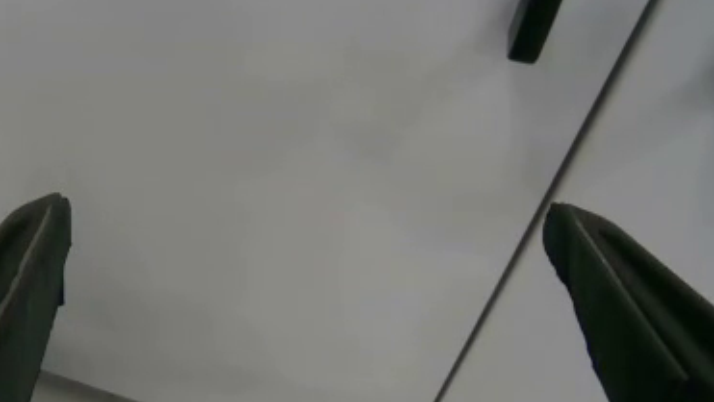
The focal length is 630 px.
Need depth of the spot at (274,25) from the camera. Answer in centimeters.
27.5 centimeters
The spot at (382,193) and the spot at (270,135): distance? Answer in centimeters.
6.4 centimeters
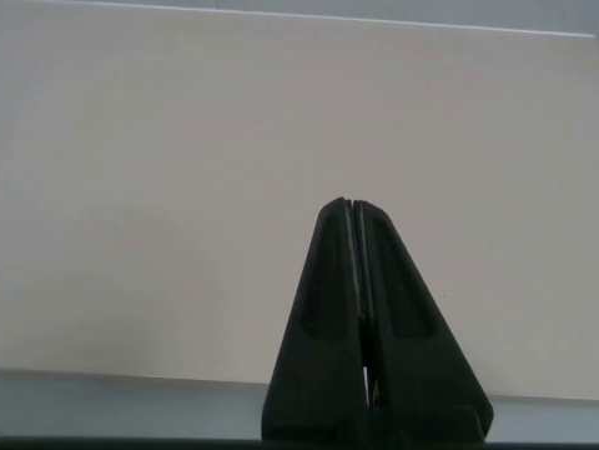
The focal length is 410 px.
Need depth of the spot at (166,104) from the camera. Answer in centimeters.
48.0 centimeters
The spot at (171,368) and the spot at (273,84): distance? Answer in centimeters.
36.3 centimeters
